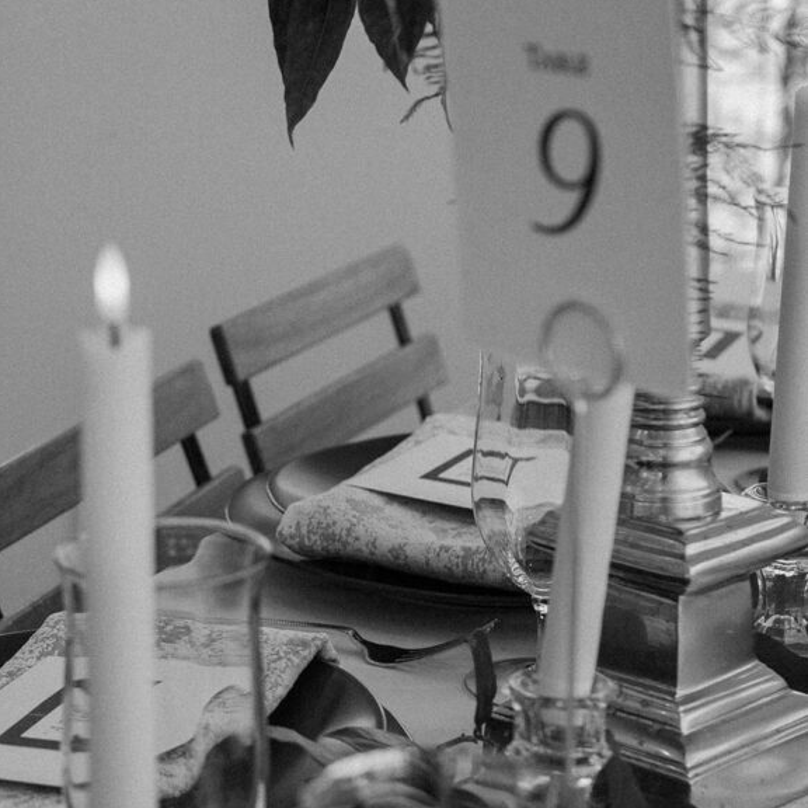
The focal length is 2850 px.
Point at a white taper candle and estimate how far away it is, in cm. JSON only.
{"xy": [122, 627], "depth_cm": 89.3}
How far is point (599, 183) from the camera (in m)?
0.994
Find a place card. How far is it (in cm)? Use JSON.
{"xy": [37, 723], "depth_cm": 124.4}
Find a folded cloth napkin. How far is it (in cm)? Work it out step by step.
Location: (394, 523)
Endpoints: (279, 523), (474, 523)
Apparent size = 474 - 279 = 195 px
Real size ~ 10.5 cm
Depth = focal length * real size / apparent size = 2850 * 10.5 / 195 = 153.5 cm
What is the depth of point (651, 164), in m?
0.977
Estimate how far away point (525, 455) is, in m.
1.241
